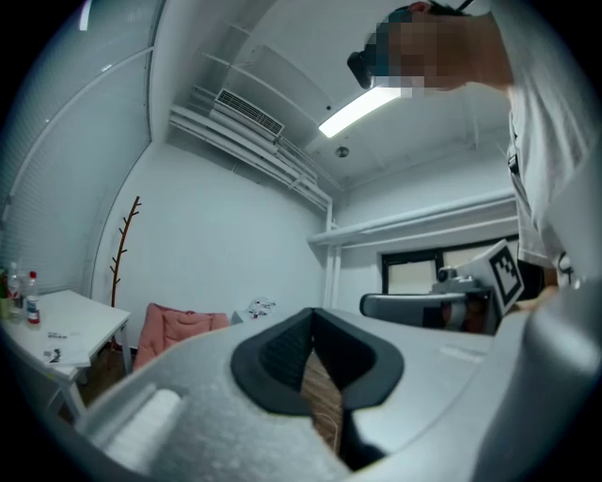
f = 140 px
1. Depth of pixel (x=175, y=214) from the viewer?
1.32 m
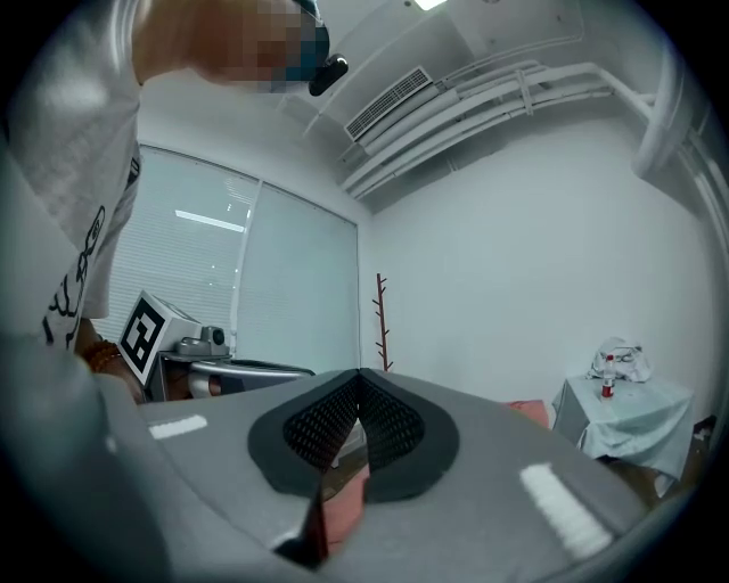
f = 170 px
2. Depth of pixel (x=327, y=289) from the viewer?
1.48 m
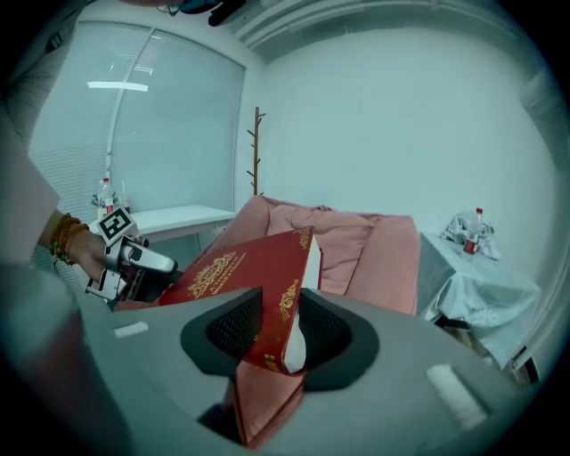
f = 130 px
3. Depth of pixel (x=297, y=111) from the viewer?
1.05 m
